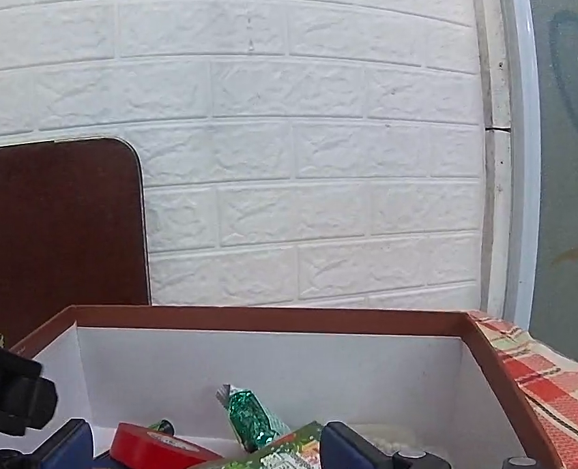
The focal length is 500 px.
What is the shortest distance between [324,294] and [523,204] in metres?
0.324

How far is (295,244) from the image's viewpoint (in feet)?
1.989

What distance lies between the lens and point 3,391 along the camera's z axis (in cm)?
9.2

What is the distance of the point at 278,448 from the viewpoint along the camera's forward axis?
0.773ft

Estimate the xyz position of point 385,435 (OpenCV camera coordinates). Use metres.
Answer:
(0.072, 0.138, 0.333)

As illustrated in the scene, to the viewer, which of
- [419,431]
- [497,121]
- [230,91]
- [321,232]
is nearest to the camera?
[419,431]

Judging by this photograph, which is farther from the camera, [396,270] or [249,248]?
[396,270]

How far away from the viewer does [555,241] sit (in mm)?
732

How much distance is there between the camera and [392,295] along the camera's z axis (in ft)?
2.176

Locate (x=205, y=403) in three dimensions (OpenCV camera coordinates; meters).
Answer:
(-0.059, 0.120, 0.344)

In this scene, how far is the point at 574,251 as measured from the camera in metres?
0.754

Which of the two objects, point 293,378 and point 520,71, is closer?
point 293,378

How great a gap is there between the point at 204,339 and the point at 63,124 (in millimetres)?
310

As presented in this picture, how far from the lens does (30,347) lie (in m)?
0.280

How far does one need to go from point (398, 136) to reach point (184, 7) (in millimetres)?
304

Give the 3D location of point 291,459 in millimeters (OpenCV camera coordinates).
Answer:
(3, 107, 226)

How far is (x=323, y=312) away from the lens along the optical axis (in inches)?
12.95

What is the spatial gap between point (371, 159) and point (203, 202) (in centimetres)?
21.7

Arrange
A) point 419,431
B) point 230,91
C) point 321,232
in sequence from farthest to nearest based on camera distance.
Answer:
point 321,232 → point 230,91 → point 419,431

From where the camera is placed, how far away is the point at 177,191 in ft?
1.804

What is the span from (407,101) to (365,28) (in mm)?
109

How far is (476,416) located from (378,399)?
8.2 cm

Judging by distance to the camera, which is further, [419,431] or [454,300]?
[454,300]
